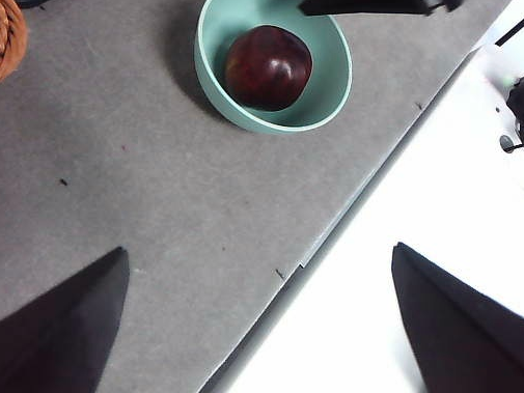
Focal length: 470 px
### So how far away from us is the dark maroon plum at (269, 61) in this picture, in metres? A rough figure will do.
Around 0.32 metres.

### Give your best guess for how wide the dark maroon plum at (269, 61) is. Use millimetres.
The dark maroon plum at (269, 61): about 59 millimetres.

